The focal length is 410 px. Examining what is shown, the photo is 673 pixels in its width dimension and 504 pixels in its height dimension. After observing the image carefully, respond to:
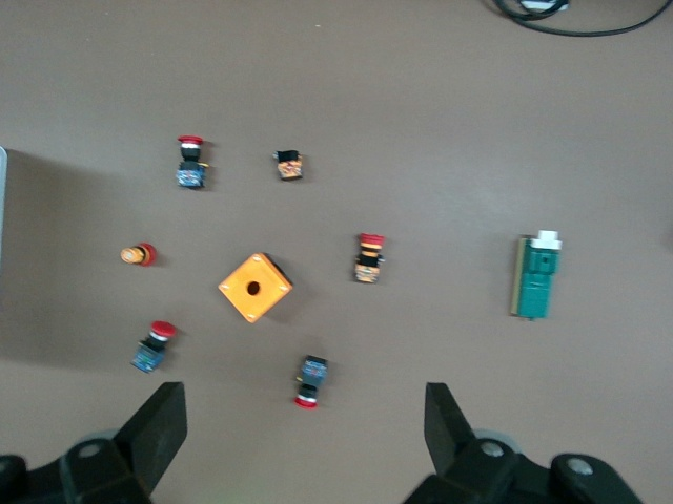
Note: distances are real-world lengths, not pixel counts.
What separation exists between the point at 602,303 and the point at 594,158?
23.3 cm

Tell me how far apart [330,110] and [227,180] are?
0.20m

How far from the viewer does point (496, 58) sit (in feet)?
2.09

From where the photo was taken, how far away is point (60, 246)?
2.218ft

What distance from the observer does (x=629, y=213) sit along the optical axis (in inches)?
25.24

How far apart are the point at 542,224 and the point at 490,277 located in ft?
0.39

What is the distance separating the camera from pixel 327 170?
2.148 ft

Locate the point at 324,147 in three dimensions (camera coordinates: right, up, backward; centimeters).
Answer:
(-2.4, 17.5, -65.3)

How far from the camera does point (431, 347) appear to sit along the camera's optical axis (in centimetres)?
66.3

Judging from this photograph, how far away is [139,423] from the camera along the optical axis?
12.1cm

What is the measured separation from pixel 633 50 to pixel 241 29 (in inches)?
24.28

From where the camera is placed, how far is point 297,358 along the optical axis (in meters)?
0.67

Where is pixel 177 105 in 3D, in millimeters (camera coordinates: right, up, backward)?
(-264, 246, -659)

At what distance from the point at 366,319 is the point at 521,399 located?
0.28 meters

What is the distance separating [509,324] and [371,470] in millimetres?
332

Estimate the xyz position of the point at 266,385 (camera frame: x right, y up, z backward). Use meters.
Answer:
(-0.121, -0.215, -0.675)

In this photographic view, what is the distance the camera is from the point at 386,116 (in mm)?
647

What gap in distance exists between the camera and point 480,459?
102 mm
